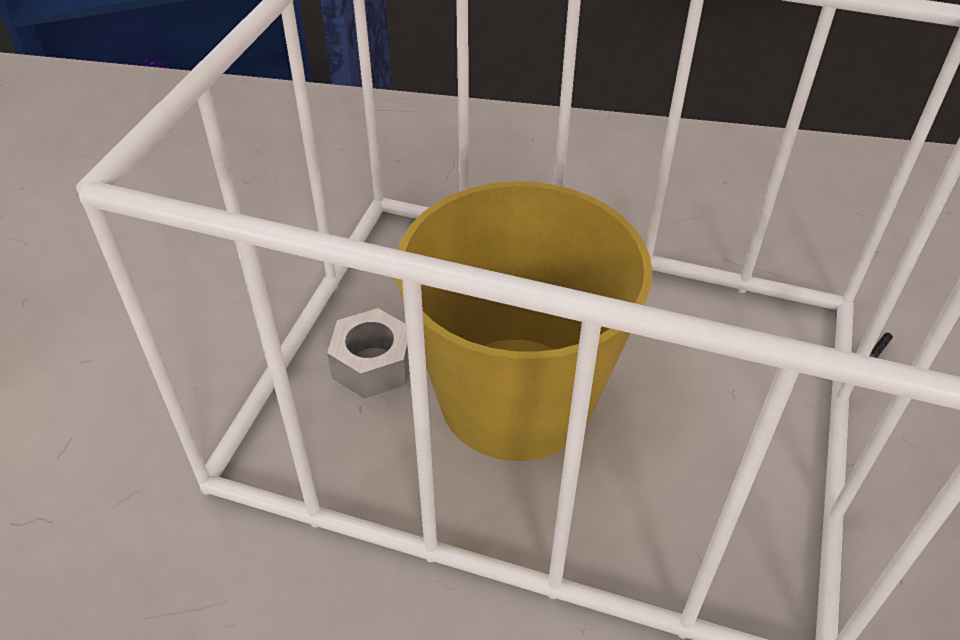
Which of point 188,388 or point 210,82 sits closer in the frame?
point 210,82

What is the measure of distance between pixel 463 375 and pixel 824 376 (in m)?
0.137

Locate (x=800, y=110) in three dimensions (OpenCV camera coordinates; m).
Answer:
(0.124, -0.081, 0.344)

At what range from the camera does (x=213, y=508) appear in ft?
1.106

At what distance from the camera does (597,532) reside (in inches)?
13.03

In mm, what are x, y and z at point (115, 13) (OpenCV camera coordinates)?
(-844, -710, 2056)

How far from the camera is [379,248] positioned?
0.217 m

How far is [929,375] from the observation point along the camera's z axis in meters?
0.190

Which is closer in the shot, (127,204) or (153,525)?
(127,204)

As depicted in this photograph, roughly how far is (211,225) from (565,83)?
191mm

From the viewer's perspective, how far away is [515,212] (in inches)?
13.89

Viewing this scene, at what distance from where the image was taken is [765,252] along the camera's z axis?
17.18 inches

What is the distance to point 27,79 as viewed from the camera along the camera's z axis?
0.539 m

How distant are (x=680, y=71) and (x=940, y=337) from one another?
14.9cm

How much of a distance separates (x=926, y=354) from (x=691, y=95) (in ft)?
6.647

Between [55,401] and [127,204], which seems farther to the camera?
[55,401]

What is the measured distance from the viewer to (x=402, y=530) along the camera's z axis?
33.1 cm
